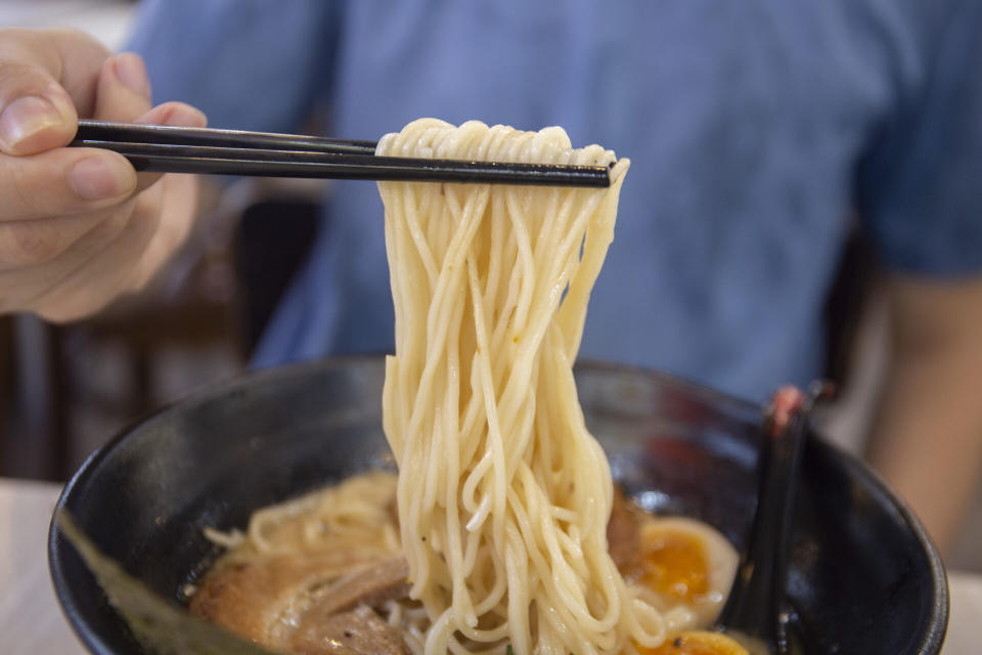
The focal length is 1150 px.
**would the egg yolk at column 673, row 564 be more than 0.05m across
Write 1 for yes and 0 for no.**
0

**How far does the black chopstick at column 308, row 158 sit from the egg yolk at column 673, row 564? [metres] Leave out the unit.**
0.169

**What's the distance from my viewpoint to the egg yolk at column 673, row 564? [metres] Leave out the unit.**
0.354

